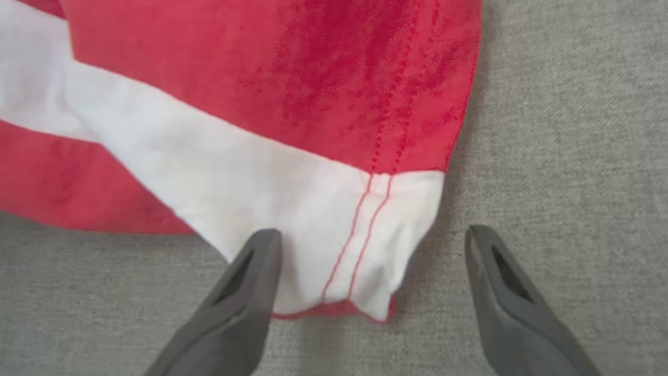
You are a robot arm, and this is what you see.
Prompt: Can you tell if the garment near column 276, row 24 is more than 60 mm away from the camera? (yes/no)
Response: Yes.

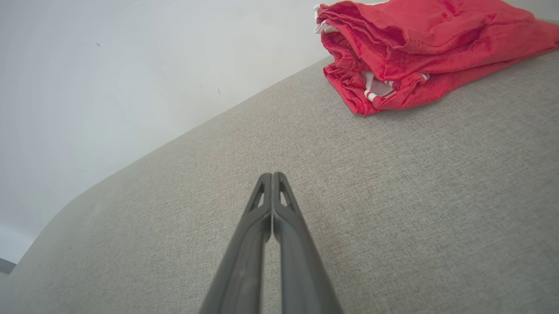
Prompt: Can you tell if the red garment near column 419, row 52 is more than 90 mm away from the camera? (yes/no)
Response: Yes.

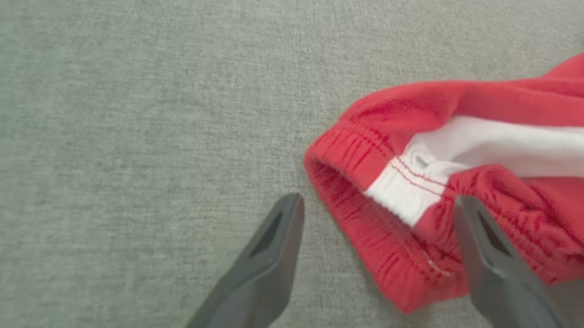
Prompt: Can you tell if point column 356, row 220 is more than 53 mm away from the camera? (yes/no)
Response: Yes.

